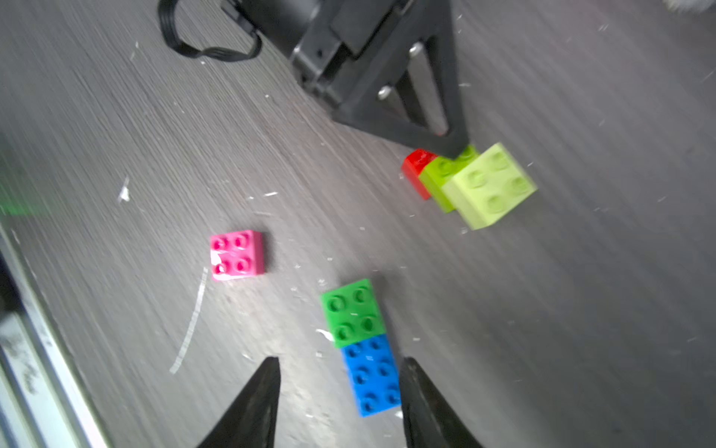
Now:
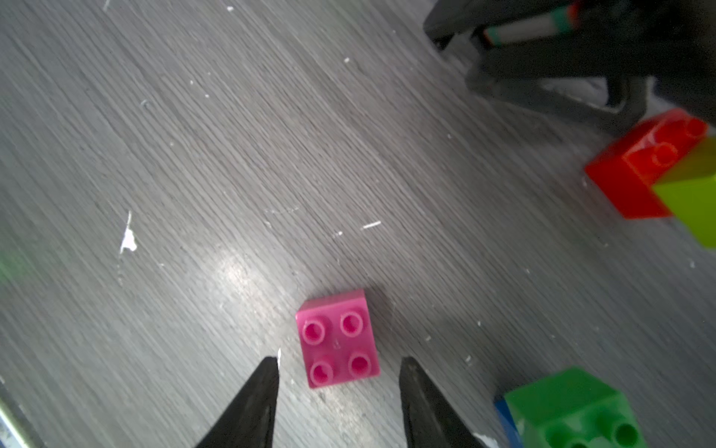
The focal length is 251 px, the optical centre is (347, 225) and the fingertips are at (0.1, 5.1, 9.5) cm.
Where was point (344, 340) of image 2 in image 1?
[234, 251]
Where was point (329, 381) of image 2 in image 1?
[222, 273]
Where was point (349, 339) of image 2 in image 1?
[237, 250]
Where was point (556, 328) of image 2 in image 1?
[376, 265]
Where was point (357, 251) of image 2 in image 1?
[260, 209]
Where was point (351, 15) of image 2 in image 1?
[272, 70]
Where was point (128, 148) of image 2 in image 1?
[132, 139]
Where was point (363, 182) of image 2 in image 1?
[268, 168]
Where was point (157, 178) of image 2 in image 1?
[146, 157]
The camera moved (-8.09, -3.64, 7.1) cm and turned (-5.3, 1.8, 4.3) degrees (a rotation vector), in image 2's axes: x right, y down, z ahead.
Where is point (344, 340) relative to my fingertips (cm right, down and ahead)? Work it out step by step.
Same point in image 1: (234, 251)
Lens distortion: small
Corrected for the turn = (234, 251) rotated by (5.3, -1.8, -4.3) degrees = (227, 237)
Disparity in x = 227 - 344 = -117 px
Pixels from centre = 227 - 347 = -120 px
Depth = (focal length * move right - pixels from centre * move ahead) / disparity = (251 * (-8.09) - (-120) * 7.1) / (-117) = (-2030.59 - (-852)) / (-117) = -1178.59 / (-117) = 10.1 cm
Right of the camera ≈ -0.1 cm
Down from the camera ≈ 4.3 cm
Offset = (right, down, depth) - fingertips = (-0.1, 4.3, 10.1) - (0.1, 5.1, 9.5) = (-0.2, -0.8, 0.6) cm
Between the fingers? maybe
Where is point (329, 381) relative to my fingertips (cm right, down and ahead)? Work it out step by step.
Same point in image 1: (222, 273)
Lens distortion: small
Corrected for the turn = (222, 273) rotated by (5.3, -1.8, -4.3) degrees = (217, 259)
Disparity in y = 259 - 381 = -122 px
Pixels from centre = 259 - 225 = 34 px
Depth = (focal length * move down - pixels from centre * move ahead) / disparity = (251 * (-3.64) - 34 * 7.1) / (-122) = (-913.64 - 241.4) / (-122) = -1155.04 / (-122) = 9.5 cm
Right of the camera ≈ -0.7 cm
Down from the camera ≈ 5.5 cm
Offset = (right, down, depth) - fingertips = (-0.7, 5.5, 9.5) - (0.1, 5.1, 9.5) = (-0.8, 0.4, 0.0) cm
Between the fingers? yes
